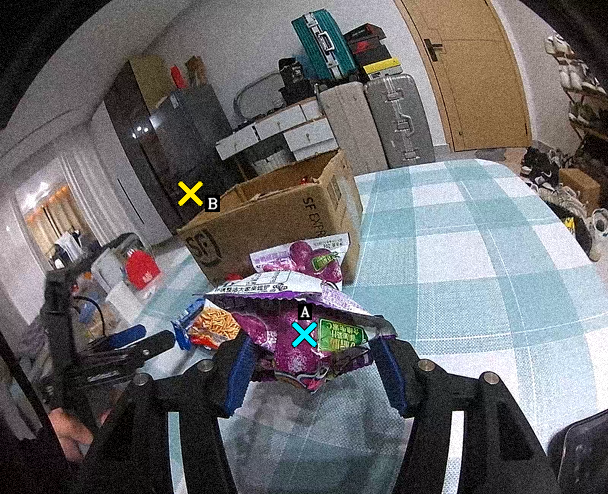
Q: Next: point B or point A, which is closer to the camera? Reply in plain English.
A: Point A, it seems.
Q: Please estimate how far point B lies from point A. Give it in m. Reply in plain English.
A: Looks like 2.50 m.
